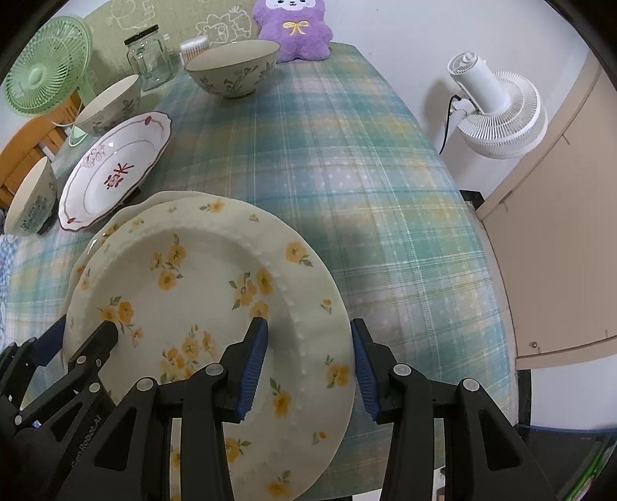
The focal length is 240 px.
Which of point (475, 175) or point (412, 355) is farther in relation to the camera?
point (475, 175)

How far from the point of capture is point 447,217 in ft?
0.63

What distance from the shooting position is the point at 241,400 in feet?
0.22

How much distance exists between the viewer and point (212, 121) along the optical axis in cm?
23.8

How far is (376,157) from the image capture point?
21.5cm

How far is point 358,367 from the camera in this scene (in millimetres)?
96

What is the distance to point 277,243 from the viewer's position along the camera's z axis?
5.03 inches

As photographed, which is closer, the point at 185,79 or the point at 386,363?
the point at 386,363

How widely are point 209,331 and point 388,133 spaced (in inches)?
10.35

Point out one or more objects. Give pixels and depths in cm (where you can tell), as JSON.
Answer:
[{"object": "top plate", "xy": [193, 270], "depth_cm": 14.4}, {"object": "white fan", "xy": [498, 108]}]

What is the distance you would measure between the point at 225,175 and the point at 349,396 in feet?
0.66

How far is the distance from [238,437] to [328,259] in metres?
0.13

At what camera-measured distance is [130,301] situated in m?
0.14

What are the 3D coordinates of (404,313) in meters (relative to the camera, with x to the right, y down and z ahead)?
(0.071, 0.036, 0.160)

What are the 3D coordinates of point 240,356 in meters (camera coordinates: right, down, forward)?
(-0.026, 0.036, 0.086)

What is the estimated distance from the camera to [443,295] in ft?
0.54

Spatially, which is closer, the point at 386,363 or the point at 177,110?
the point at 386,363

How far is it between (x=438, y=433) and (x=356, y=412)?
0.237 feet
